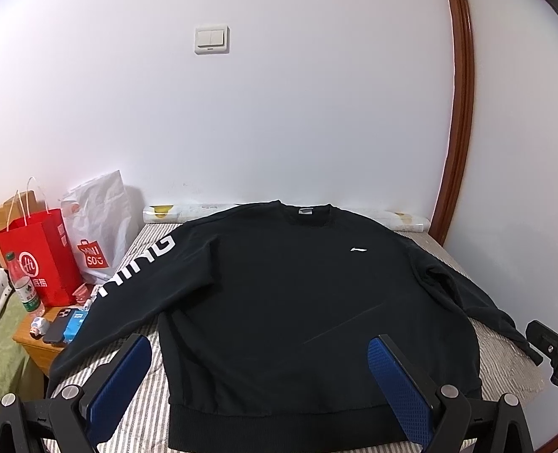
black sweatshirt (x, y)	(x=286, y=290)
